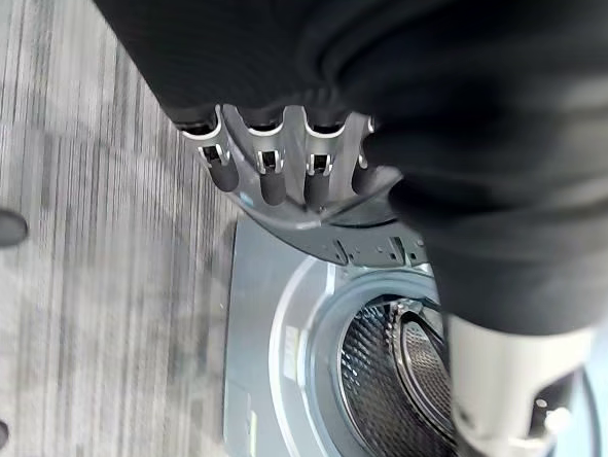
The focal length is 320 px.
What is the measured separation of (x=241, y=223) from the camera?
677mm

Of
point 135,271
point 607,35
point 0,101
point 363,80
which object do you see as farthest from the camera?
point 135,271

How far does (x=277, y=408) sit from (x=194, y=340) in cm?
23.5

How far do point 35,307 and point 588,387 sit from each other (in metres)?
0.71

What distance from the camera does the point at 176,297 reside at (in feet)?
2.12

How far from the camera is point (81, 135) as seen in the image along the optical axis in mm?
536

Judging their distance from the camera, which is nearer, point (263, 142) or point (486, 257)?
point (486, 257)

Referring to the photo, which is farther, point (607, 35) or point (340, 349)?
point (340, 349)

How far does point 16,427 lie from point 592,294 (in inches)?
28.62

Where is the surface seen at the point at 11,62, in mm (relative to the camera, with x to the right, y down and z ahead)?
(-426, -242, 477)

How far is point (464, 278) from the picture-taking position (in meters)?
0.07

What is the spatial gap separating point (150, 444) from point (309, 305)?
442 millimetres

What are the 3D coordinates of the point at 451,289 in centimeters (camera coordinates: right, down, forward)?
(3.3, 1.4, 7.1)

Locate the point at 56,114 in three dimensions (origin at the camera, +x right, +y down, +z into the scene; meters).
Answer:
(-0.387, -0.177, 0.513)

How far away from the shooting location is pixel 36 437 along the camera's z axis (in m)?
0.50

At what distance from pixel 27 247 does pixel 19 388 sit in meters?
0.22

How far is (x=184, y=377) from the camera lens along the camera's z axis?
66.1 cm

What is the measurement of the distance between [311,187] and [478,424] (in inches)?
5.39

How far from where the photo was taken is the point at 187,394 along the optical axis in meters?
0.67

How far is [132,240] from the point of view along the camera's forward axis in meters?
0.59

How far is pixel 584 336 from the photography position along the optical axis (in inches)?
2.45

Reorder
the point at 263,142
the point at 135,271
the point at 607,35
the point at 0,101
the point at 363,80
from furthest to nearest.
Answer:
the point at 135,271
the point at 0,101
the point at 263,142
the point at 363,80
the point at 607,35

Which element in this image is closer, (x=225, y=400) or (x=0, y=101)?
(x=0, y=101)
